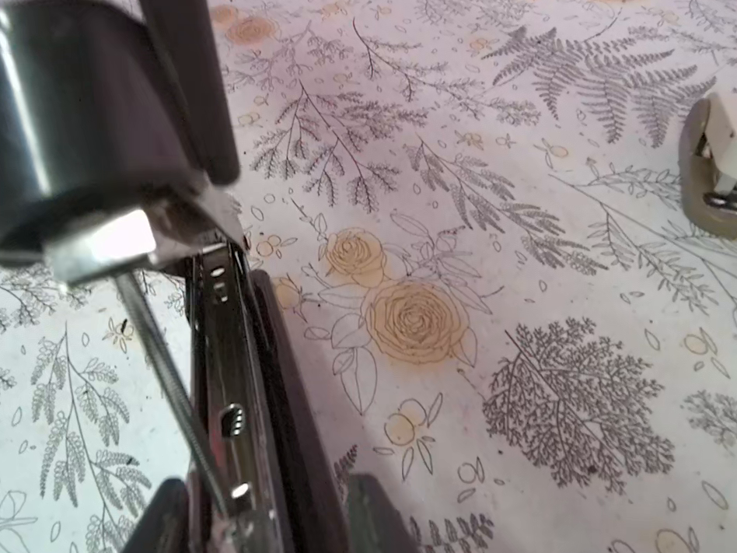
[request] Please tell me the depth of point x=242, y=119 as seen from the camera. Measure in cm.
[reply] Roughly 30.5 centimetres
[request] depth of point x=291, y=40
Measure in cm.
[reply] Roughly 36.0 centimetres
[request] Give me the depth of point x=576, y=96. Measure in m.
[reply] Roughly 0.319 metres
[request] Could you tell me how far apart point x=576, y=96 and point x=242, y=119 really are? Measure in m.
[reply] Roughly 0.194 metres
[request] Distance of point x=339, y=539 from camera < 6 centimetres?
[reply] No
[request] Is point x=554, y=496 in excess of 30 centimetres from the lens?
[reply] No
